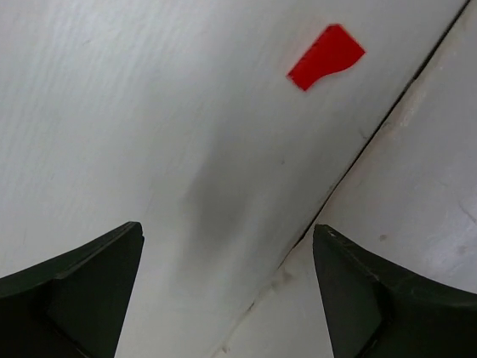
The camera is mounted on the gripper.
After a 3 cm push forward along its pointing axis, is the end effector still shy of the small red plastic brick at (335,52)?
yes
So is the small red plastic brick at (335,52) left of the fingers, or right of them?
Looks like right.
